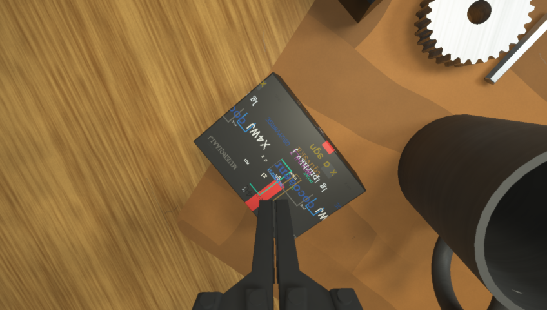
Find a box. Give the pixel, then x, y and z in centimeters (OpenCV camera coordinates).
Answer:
(280,155), at (0.4, 0.1, 15.4)

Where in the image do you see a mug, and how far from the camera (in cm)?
[464,198], 10.7 cm

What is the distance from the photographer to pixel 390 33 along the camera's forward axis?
0.550 ft

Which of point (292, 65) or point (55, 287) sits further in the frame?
point (55, 287)

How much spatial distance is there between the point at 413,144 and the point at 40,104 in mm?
265

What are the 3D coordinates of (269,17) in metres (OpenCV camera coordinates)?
(-0.003, -0.086, 0.175)

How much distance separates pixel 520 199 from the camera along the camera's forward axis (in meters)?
0.163

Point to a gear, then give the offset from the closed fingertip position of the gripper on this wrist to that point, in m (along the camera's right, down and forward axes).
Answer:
(467, 37), offset (0.102, -0.088, 0.019)

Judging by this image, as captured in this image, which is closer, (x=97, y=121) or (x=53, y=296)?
(x=97, y=121)

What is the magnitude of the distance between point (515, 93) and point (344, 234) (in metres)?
0.136

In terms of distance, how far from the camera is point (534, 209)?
152 millimetres

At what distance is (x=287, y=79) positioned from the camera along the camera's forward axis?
0.181 m

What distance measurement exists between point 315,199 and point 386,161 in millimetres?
62

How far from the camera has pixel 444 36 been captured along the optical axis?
14.8 cm

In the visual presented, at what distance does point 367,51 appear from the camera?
0.562ft

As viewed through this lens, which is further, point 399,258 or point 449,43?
point 399,258

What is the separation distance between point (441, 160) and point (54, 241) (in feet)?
0.955

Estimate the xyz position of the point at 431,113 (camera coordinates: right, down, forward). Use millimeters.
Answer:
(99, -26, 174)

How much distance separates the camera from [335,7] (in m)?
0.168

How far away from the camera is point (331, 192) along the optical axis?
6.09 inches
